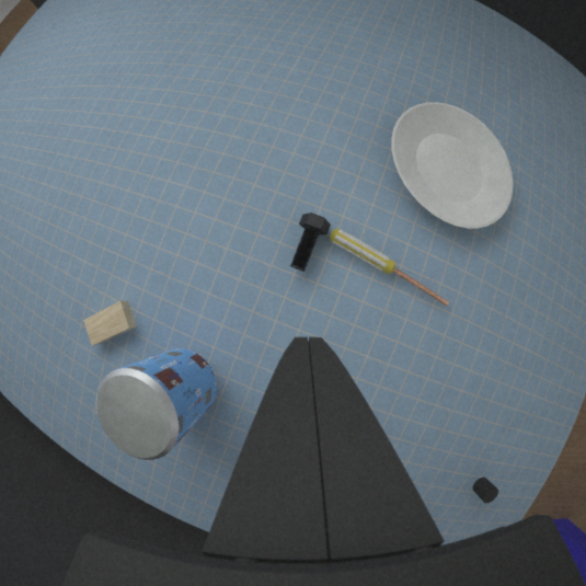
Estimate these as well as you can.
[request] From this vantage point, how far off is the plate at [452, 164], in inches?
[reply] 11.3
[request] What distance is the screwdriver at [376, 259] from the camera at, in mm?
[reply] 274
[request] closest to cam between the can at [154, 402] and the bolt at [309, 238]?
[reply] can
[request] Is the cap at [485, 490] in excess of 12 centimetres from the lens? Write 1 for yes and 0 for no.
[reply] 1
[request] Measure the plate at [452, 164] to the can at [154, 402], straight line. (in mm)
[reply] 371
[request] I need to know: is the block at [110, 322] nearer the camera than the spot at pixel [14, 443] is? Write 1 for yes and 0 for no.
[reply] 1
